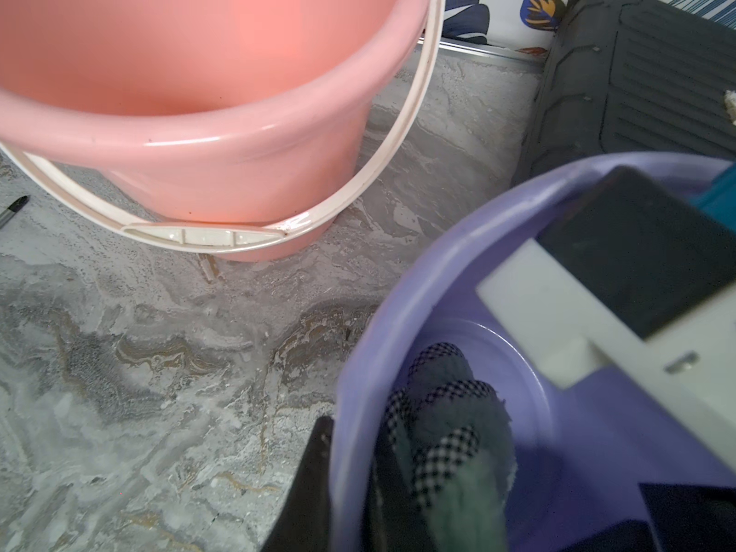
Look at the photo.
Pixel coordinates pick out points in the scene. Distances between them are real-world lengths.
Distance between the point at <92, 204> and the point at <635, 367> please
Roughly 22.0 cm.
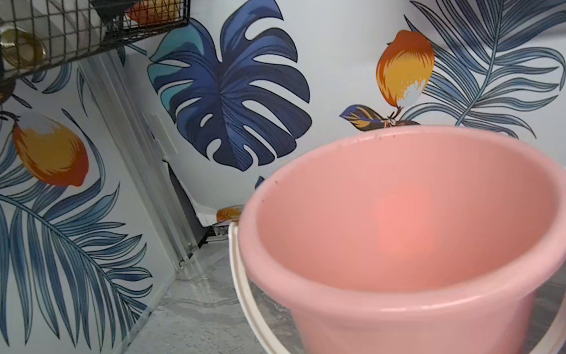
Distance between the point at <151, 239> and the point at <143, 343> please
Roughly 15.5 cm.
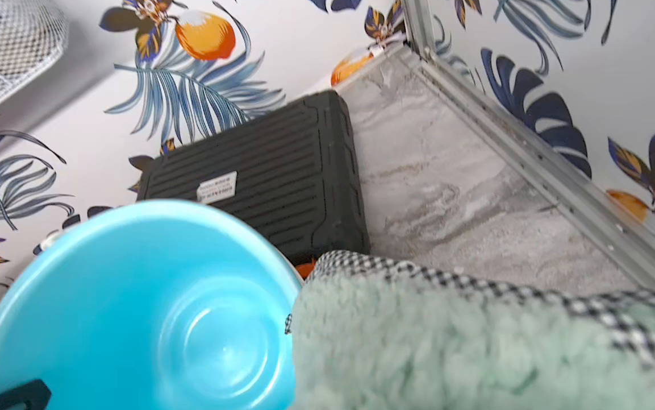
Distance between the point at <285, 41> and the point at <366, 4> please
Roughly 15.1 cm.
